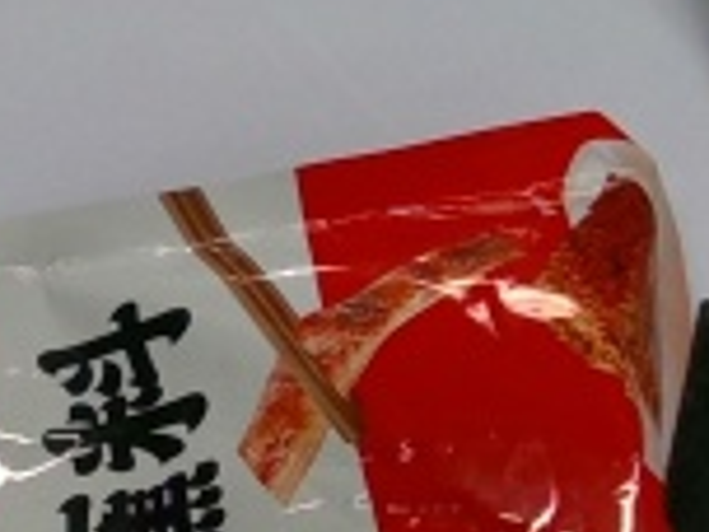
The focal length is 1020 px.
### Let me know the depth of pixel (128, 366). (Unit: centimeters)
about 15.7 centimeters

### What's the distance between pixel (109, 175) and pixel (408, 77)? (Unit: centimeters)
about 6.3 centimeters

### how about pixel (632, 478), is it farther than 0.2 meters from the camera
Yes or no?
no

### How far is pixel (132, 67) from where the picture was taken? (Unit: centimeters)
about 21.2 centimeters

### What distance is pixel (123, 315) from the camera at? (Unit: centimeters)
about 16.1 centimeters

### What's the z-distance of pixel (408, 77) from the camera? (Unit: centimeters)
about 21.1 centimeters

